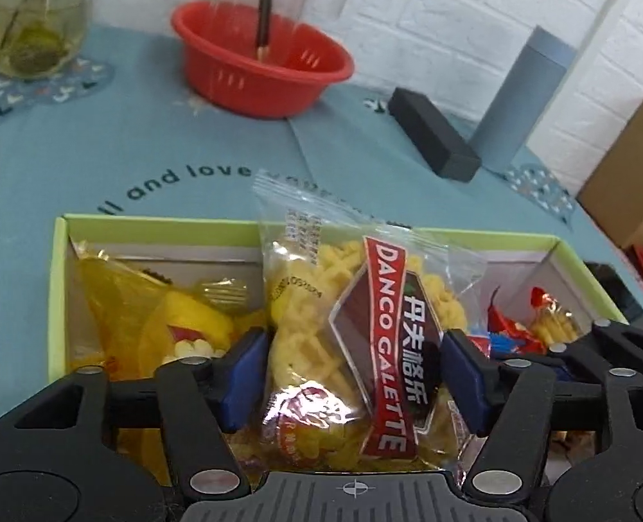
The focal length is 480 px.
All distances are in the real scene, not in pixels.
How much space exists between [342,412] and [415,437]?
2.5 centimetres

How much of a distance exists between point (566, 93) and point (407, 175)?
0.41m

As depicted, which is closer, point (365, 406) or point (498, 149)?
point (365, 406)

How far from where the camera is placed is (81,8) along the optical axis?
0.36 m

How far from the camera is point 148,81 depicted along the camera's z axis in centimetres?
41.5

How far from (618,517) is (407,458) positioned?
0.09 m

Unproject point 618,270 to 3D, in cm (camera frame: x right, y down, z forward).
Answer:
(34.9, 1.6, 49.0)

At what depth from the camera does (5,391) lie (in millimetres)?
182

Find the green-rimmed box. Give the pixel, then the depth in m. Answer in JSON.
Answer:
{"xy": [60, 291], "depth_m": 0.134}

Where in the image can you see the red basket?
(262,60)

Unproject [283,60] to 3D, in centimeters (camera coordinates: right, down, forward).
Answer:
(-4.2, -20.8, 47.0)

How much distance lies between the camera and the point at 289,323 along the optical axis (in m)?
0.14

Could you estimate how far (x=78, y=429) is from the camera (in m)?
0.07

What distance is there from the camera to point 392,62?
23.05 inches

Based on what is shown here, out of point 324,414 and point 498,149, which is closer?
point 324,414

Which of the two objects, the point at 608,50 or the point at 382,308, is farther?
the point at 608,50

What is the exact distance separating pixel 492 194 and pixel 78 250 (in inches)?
17.90

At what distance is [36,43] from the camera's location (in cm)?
33.3

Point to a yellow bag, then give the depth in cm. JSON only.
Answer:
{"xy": [140, 316], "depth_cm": 14.8}

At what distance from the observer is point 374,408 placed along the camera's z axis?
0.436 feet
